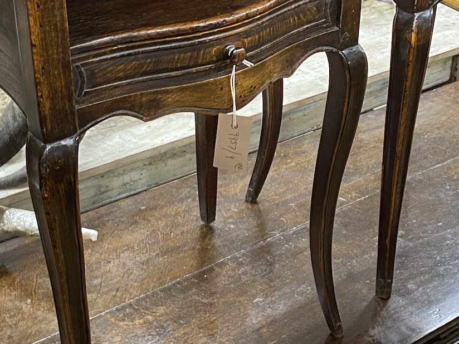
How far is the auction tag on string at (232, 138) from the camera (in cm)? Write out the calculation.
Edge pixels: (236, 115), (230, 170)
True span ≈ 8.8 cm
Span in pixels = √((236 - 230)² + (170 - 115)²) = 55 px
Focal length ≈ 870 px
Distance from the camera = focal length × true span / span in pixels = 870 × 8.8 / 55 = 139.2 cm
